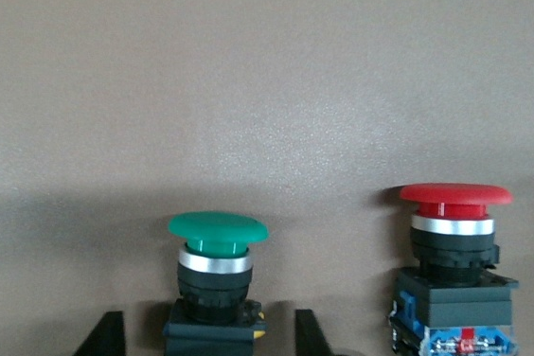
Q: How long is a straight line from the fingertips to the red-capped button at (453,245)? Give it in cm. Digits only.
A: 10.5
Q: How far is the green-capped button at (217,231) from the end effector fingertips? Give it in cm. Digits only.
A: 5.5
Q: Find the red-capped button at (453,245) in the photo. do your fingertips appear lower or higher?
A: lower
